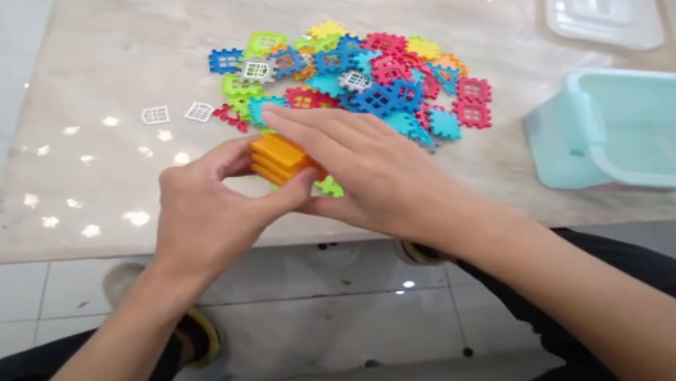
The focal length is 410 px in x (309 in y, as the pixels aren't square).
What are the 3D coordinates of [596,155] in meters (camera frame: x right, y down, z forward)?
(0.263, -0.051, 0.441)

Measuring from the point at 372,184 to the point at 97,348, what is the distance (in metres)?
0.214

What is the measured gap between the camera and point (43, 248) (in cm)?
43.1

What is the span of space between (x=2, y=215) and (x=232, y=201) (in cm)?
33.4

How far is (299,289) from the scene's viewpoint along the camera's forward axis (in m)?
1.733

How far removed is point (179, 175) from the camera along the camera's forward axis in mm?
269

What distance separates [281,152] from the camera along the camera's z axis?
291 mm

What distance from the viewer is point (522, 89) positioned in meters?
0.592

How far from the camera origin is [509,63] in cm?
59.9

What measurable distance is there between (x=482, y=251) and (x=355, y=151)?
4.51 inches

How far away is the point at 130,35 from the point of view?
50.5 centimetres

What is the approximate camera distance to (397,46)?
54.9 cm

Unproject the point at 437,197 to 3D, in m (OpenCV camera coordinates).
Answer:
(0.062, 0.004, 0.272)

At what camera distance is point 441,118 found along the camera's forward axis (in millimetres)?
531

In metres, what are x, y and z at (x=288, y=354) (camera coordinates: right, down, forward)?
(-0.100, 0.402, 0.876)
